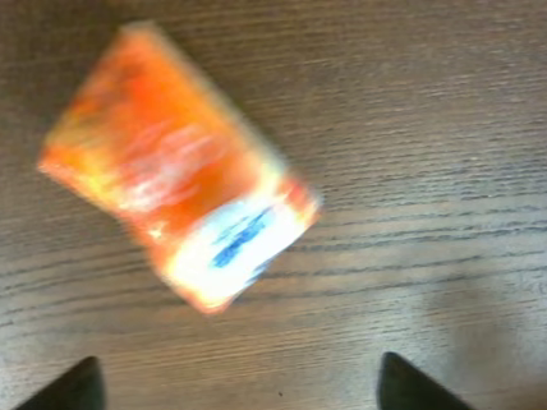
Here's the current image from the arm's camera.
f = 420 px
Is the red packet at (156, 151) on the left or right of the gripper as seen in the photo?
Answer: left
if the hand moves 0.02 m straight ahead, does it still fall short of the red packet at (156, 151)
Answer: yes
